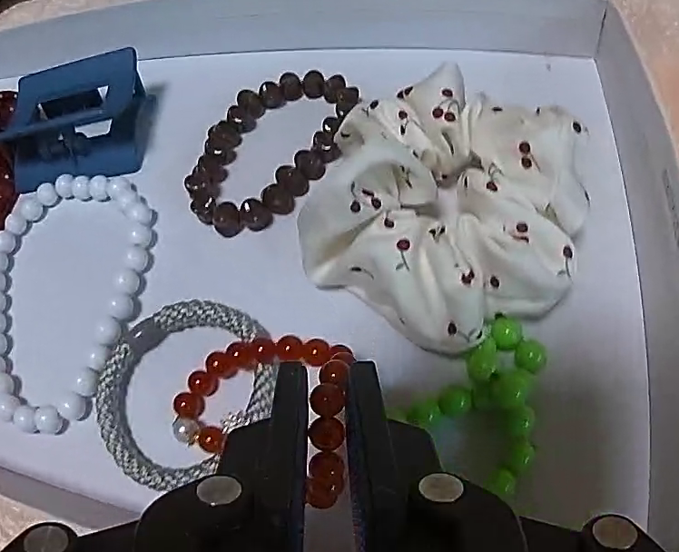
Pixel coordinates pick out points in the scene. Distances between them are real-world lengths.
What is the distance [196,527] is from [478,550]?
0.039 meters

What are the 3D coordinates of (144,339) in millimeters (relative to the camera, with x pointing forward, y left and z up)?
(173, 63, -21)

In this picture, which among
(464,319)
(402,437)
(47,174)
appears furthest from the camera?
(47,174)

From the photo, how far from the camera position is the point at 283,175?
0.191 metres

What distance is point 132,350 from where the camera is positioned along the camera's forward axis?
172mm

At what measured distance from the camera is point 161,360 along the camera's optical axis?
17.0 centimetres

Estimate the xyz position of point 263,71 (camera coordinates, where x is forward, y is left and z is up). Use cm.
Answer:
(23.4, 3.3, 9.0)

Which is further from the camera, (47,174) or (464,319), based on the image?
(47,174)

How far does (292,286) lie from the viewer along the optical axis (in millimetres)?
178

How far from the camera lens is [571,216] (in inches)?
5.71

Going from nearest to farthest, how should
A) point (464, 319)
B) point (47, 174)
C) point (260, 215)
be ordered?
point (464, 319) < point (260, 215) < point (47, 174)

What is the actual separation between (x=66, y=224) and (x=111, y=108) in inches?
1.97

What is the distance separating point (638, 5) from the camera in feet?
0.738

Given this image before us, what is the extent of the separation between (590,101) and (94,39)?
236 mm

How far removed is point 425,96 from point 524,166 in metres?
0.038

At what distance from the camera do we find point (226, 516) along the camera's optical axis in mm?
75

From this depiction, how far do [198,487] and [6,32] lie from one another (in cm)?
28.4

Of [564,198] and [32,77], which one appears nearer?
[564,198]

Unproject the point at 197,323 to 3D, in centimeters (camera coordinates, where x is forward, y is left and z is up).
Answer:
(17.4, 4.5, -1.6)

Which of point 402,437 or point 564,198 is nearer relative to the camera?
point 402,437

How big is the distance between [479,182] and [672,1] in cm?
19.0

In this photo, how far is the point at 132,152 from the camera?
21.0 centimetres

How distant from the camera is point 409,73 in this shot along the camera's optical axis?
22.2 centimetres
